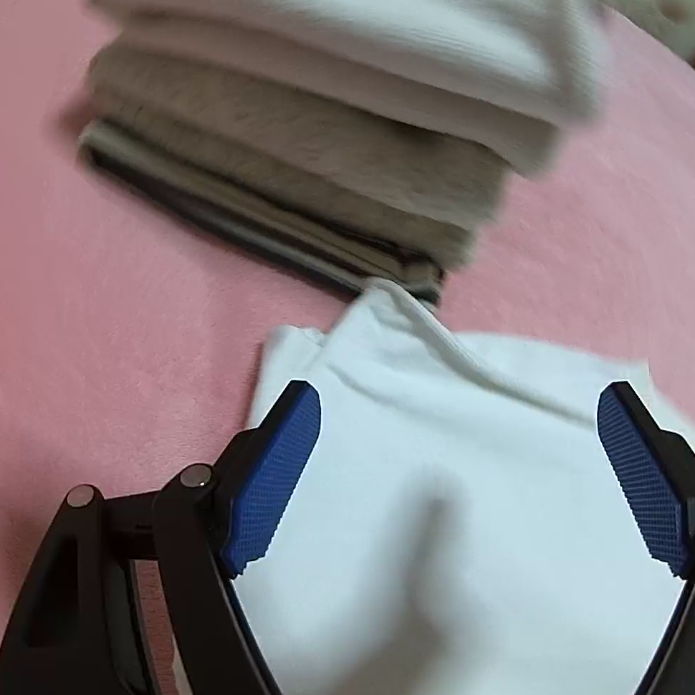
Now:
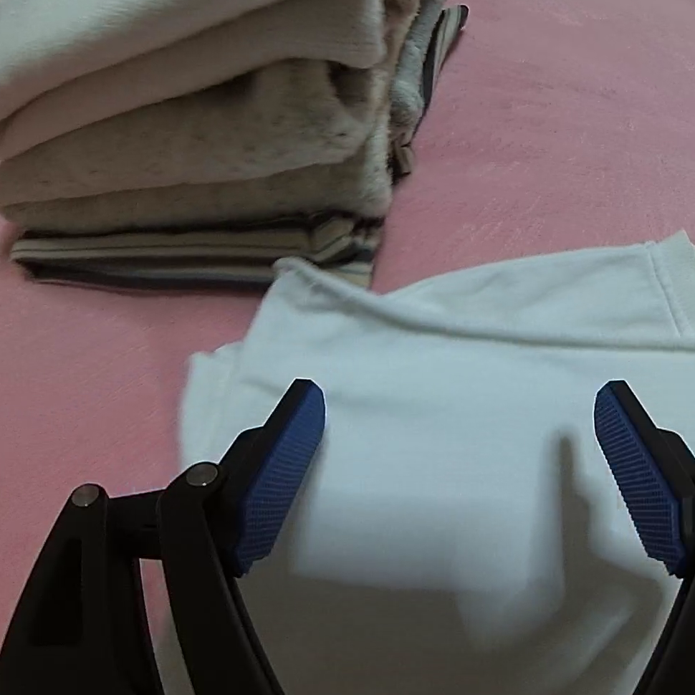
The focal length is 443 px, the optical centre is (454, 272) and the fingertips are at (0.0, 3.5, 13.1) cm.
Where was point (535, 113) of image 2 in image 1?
[567, 232]
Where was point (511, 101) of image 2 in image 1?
[553, 215]
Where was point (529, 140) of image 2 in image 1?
[558, 252]
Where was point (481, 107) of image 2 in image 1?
[531, 211]
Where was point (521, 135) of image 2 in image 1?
[555, 246]
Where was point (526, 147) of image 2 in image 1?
[556, 257]
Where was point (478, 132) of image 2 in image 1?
[525, 230]
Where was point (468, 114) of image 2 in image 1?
[520, 212]
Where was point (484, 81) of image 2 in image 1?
[537, 191]
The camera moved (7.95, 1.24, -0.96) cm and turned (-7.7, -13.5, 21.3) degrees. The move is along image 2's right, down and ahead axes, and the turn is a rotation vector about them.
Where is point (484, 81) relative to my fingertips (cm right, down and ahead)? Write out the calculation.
In image 1: (537, 191)
Lens distortion: small
Without the rotation = (537, 191) rotated by (7.7, 13.5, -21.3) degrees = (603, 72)
Parallax in x = 603 - 484 = 119 px
Pixels from centre = 603 - 454 = 149 px
Depth = (focal length * move right - pixels from centre * move ahead) / parallax = (443 * 7.95 - 149 * (-0.96)) / 119 = (3521.85 - (-143.04)) / 119 = 3664.89 / 119 = 30.8 cm
Right of the camera ~ 2.2 cm
Down from the camera ~ -14.2 cm
From the fingertips = (right, down, depth) - fingertips = (2.2, -14.2, 30.8) - (0.0, 3.5, 13.1) = (2.2, -17.7, 17.7) cm
Between the fingers? no
